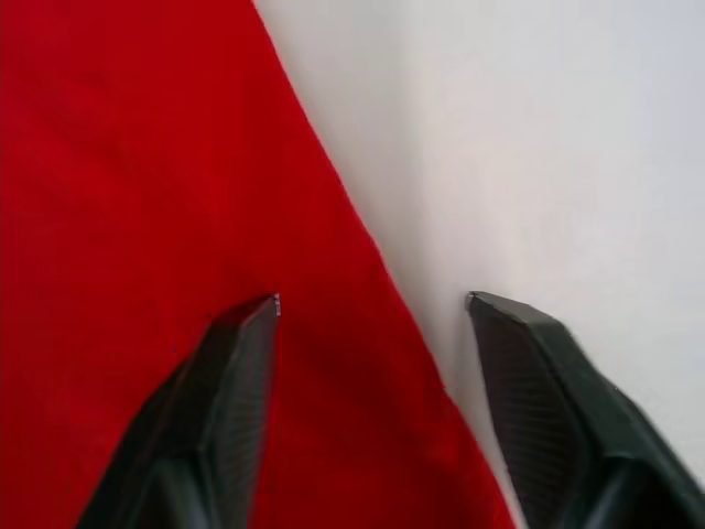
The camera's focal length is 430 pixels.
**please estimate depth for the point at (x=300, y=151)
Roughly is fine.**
roughly 113 mm

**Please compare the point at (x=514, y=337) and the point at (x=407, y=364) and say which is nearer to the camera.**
the point at (x=514, y=337)

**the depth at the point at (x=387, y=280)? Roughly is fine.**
roughly 106 mm

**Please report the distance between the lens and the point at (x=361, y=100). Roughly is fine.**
roughly 113 mm

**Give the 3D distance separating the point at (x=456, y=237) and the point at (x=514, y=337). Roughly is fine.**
roughly 31 mm

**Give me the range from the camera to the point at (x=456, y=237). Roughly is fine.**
roughly 104 mm

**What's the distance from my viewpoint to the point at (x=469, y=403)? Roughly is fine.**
roughly 97 mm

